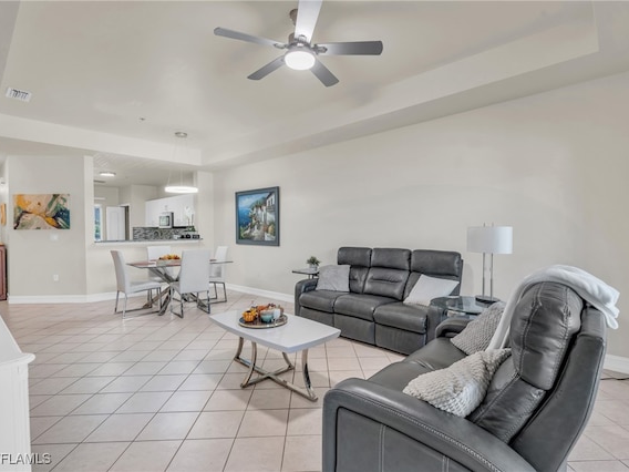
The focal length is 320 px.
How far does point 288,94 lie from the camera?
3872mm

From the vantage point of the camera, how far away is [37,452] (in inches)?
75.2

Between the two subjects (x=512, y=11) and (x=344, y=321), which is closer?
(x=512, y=11)

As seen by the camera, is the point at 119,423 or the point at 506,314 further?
the point at 119,423

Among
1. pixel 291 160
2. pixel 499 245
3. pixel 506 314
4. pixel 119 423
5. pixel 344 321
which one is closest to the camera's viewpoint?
pixel 506 314

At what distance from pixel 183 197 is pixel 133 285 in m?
3.73

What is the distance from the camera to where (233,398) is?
2433 millimetres

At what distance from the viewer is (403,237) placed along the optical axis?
13.3 feet

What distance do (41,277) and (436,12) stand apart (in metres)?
6.77

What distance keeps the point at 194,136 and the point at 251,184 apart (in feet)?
4.16

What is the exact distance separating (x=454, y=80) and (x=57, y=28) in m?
3.41

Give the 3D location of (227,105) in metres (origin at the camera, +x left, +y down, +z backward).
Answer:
(1.11, -1.68, -4.22)

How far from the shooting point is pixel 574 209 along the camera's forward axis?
2.84 m

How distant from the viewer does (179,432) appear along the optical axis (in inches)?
80.6

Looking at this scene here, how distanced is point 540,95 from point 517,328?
117 inches

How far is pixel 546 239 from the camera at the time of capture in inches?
118

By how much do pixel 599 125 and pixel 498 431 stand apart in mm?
2999

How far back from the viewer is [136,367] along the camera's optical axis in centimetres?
302

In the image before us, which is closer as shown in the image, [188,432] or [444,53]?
[188,432]

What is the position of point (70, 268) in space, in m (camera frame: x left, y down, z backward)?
(4.11, 0.55, -5.66)

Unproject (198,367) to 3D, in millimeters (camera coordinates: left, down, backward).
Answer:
(1043, 1193, -2985)

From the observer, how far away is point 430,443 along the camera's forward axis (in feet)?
3.42

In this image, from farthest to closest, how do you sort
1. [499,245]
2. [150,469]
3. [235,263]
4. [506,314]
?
[235,263] → [499,245] → [150,469] → [506,314]
